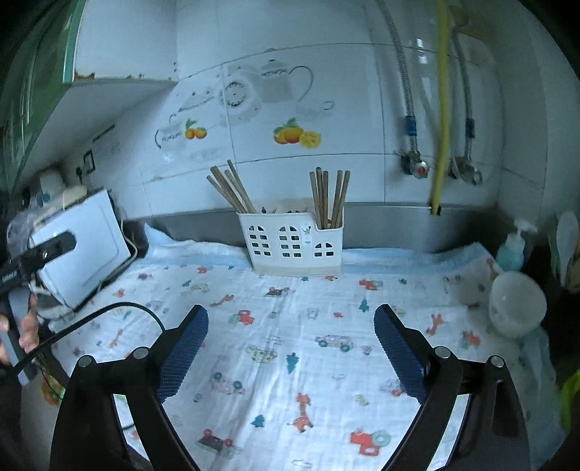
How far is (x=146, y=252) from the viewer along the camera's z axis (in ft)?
2.097

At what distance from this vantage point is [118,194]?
598 mm

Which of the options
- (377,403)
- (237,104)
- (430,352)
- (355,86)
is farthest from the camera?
(237,104)

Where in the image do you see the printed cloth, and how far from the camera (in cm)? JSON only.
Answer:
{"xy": [326, 326], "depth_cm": 32.2}

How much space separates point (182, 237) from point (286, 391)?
1.677 ft

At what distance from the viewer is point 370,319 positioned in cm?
32.2

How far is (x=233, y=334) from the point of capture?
32.6 cm

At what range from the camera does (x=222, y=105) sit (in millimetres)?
426

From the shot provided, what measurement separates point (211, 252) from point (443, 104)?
0.622m

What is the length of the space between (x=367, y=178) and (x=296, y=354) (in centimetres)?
36.8

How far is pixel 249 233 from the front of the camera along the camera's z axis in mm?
426

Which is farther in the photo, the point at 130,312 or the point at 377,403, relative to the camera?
the point at 130,312

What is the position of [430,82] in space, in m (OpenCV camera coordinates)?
(0.289, -0.322, 0.313)

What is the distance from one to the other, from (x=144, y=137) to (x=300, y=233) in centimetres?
51.8

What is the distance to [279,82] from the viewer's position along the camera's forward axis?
384 mm

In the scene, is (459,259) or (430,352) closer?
(430,352)

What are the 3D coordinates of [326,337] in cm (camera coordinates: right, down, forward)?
(5.4, 15.1, 30.3)

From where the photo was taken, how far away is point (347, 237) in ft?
1.610
